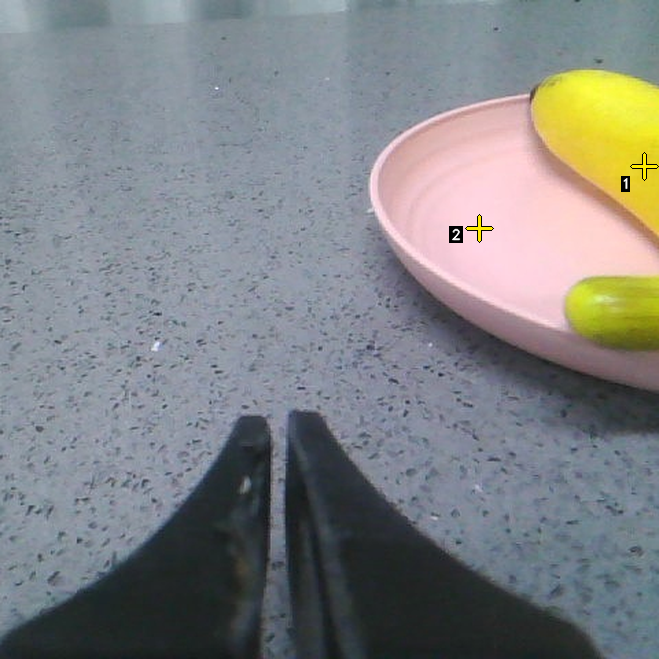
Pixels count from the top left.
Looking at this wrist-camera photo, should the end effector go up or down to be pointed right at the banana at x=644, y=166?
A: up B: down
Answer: A
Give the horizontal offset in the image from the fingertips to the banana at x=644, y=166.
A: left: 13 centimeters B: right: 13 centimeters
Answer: B
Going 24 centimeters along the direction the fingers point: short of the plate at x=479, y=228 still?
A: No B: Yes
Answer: A
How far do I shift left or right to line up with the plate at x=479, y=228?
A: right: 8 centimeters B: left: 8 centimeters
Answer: A
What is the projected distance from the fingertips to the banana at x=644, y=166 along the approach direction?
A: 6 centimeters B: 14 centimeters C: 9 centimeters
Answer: B
